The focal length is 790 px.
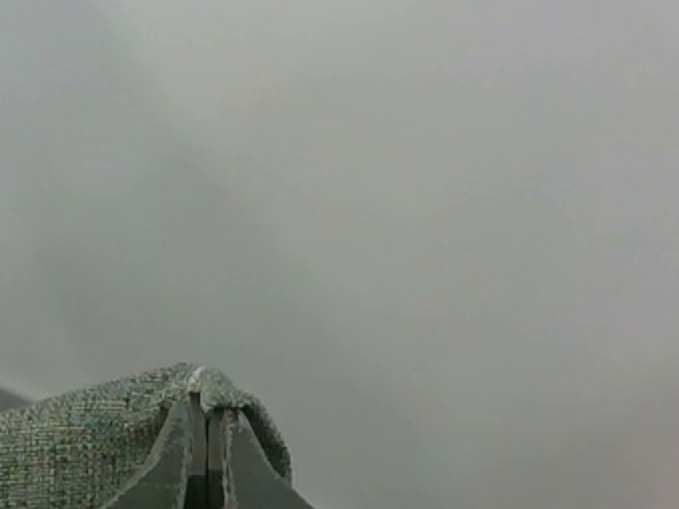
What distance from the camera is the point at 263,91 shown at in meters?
0.504

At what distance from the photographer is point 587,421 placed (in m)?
0.543

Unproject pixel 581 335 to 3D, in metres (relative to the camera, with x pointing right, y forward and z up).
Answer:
(0.148, 0.510, -0.051)

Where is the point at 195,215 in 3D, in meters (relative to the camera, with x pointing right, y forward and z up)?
(-0.108, 0.581, 0.029)

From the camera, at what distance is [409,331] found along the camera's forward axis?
1.840 feet

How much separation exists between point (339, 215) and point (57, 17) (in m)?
0.240

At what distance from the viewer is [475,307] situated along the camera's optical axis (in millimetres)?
529

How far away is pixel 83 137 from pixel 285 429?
297 mm

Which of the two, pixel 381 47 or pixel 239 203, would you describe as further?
pixel 239 203

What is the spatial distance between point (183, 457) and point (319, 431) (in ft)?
1.832

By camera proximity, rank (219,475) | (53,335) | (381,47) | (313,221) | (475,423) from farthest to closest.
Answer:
(53,335)
(475,423)
(313,221)
(381,47)
(219,475)

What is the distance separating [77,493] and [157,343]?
0.542 metres

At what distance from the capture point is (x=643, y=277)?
0.473m

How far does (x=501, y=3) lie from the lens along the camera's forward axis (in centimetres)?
42.5

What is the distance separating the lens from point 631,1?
0.402 meters

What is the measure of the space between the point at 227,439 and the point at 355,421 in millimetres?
523

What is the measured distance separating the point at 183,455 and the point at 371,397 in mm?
508

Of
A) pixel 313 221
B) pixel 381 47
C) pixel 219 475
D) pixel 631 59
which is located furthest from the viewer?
pixel 313 221

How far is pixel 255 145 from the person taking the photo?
1.735 feet

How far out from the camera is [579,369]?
52.3cm

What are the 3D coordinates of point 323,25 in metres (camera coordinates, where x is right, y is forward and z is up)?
(-0.011, 0.466, 0.132)

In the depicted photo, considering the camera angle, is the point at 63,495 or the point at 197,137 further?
the point at 197,137
